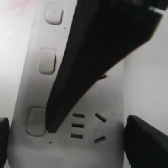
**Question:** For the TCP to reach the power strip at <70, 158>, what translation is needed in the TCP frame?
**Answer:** right 0.001 m, down 0.003 m, back 0.014 m

